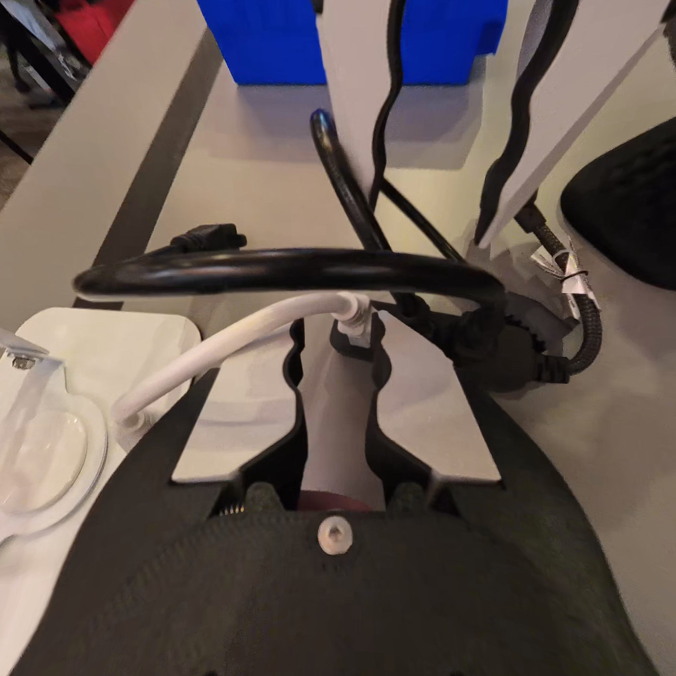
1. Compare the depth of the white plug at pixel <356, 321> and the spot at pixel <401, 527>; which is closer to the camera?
The spot at pixel <401, 527>.
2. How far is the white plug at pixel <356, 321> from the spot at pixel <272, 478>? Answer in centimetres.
About 8.5 centimeters.
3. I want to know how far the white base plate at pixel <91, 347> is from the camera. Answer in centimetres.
About 22.4 centimeters.
